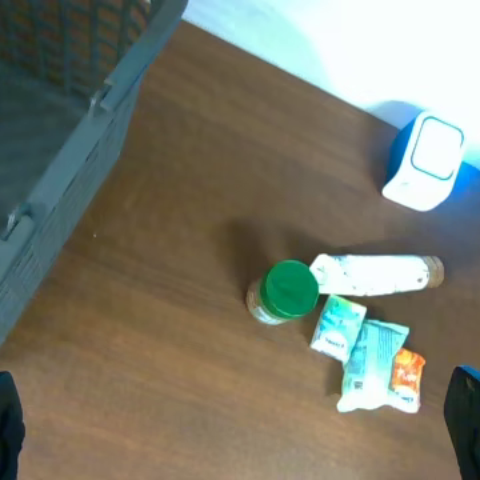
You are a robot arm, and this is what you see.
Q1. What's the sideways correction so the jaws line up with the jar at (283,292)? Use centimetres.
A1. Should be 5.3 cm to the right.

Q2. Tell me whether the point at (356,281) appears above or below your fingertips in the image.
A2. In the image, the point at (356,281) is above the fingertips.

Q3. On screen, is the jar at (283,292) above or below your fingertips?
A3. In the photo, the jar at (283,292) is above the fingertips.

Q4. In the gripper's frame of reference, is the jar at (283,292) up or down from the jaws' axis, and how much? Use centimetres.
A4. Move the gripper 20.2 cm down.

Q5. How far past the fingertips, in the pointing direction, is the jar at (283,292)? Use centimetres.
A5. Roughly 35.4 cm ahead of the tips.

